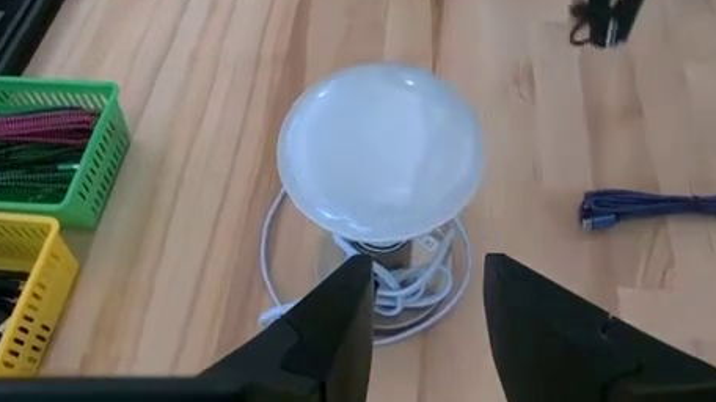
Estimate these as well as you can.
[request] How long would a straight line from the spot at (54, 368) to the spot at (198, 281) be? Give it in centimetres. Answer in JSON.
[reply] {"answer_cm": 10.7}
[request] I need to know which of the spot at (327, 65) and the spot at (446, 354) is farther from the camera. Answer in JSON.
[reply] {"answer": "spot at (327, 65)"}
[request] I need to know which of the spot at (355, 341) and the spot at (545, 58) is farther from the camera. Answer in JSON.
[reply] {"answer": "spot at (545, 58)"}
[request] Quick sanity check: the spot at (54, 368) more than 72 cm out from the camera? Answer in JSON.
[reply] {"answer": false}
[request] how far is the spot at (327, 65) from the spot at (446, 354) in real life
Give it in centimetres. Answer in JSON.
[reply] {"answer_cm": 27.9}
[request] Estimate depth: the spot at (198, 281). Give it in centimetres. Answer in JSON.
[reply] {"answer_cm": 37.8}
